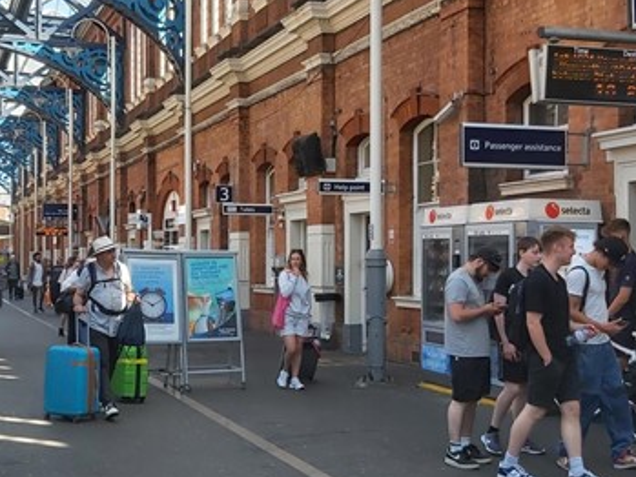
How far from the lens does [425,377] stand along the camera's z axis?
13077 mm

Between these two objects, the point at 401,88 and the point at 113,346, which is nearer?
the point at 113,346

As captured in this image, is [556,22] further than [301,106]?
No

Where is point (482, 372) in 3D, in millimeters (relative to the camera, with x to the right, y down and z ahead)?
(1179, 965, 7607)

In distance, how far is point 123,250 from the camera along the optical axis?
12.0 metres

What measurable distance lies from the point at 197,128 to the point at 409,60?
12160 mm

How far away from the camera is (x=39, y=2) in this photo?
100 feet

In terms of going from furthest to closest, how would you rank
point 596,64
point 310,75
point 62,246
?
point 62,246, point 310,75, point 596,64

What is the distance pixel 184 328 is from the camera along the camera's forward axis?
11882 millimetres

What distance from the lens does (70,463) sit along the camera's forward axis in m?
7.64

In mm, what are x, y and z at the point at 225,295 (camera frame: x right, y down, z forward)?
(-1098, 677, 12325)

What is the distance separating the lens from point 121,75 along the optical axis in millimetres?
35222

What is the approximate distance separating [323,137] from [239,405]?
7.91 metres

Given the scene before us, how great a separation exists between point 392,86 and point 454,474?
9.08 metres

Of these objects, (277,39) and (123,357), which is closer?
(123,357)

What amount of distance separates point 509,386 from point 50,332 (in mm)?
15373

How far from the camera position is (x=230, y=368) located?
12.1 metres

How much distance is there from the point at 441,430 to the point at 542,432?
846 millimetres

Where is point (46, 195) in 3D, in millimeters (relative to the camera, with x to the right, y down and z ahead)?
(-14272, -2250, 54505)

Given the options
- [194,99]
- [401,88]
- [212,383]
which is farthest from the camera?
[194,99]

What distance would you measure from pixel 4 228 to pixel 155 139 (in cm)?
4498

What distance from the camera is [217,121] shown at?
24.5 meters

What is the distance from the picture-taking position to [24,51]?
3149 centimetres
